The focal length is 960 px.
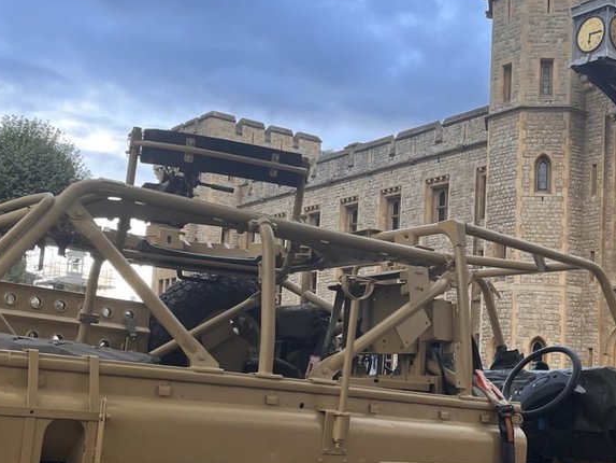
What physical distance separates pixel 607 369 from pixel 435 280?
43.7 inches

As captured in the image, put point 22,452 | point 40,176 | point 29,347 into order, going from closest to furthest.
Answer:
1. point 22,452
2. point 29,347
3. point 40,176

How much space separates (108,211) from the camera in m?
4.06

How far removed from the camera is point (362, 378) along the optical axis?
4.44 meters

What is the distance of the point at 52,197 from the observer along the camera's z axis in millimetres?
3550

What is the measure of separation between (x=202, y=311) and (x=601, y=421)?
92.5 inches

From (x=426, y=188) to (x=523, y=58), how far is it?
8.05m

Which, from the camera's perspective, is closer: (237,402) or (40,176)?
(237,402)

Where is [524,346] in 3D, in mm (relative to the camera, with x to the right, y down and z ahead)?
(7230, 3830, 31704)

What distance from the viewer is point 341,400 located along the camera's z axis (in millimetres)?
3625

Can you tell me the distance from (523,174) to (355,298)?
29.8 metres

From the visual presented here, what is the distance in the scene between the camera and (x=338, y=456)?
3.58m

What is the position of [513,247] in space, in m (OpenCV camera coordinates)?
(1.00, 0.08, 4.62)

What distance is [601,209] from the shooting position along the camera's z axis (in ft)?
105

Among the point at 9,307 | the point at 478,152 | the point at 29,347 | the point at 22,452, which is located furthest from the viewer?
the point at 478,152

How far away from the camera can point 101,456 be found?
309 centimetres

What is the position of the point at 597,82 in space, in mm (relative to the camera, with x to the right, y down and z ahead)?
(9250, -4759, 30450)

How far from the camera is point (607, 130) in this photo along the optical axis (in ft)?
105

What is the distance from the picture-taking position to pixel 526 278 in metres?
31.6

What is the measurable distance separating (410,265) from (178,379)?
1435 millimetres

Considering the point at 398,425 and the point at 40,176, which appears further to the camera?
the point at 40,176

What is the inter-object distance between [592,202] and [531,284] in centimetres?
364

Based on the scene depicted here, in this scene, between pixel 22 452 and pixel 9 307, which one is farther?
pixel 9 307
